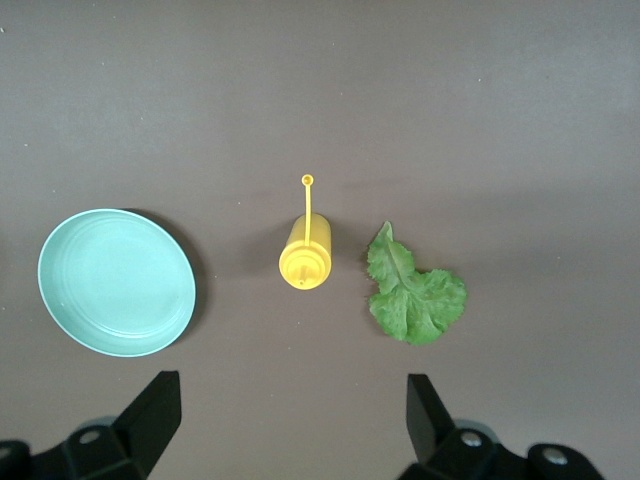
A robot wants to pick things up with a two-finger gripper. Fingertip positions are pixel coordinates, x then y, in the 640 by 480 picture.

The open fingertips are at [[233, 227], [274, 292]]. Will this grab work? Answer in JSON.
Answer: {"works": false, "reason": "misses"}

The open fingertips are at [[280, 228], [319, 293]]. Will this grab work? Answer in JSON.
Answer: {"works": true}

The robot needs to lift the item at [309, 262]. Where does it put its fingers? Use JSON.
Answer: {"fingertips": [[289, 219], [327, 287]]}

